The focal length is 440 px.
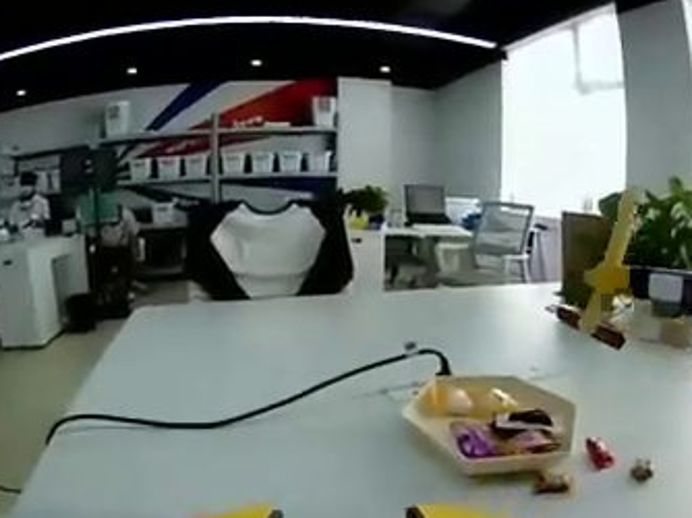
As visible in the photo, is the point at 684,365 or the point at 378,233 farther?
the point at 378,233

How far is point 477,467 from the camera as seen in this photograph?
36.8 cm

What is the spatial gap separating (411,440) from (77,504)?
36.7 centimetres

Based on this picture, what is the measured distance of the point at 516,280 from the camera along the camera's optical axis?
2.636 metres

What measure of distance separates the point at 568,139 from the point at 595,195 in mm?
569

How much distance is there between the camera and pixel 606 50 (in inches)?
104.63

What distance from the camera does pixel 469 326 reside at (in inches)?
35.15

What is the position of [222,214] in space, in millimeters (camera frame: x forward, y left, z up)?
(1189, 344, 130)

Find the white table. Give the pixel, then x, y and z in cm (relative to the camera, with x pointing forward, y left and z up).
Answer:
(274, 446), at (44.3, 8.0, -20.4)

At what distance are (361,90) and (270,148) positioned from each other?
1317 mm

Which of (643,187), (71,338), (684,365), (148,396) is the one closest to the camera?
(148,396)

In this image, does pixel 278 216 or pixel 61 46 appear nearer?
pixel 278 216

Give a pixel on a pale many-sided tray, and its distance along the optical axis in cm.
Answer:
[492,419], 47.5 cm

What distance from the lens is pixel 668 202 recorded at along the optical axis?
805 millimetres

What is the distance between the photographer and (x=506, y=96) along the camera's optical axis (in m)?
4.031

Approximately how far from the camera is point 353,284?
293.1 centimetres

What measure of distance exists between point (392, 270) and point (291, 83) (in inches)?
106.64

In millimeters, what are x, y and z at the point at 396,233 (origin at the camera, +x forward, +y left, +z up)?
(3120, -363, 189)

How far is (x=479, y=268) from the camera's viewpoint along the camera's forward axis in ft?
9.463
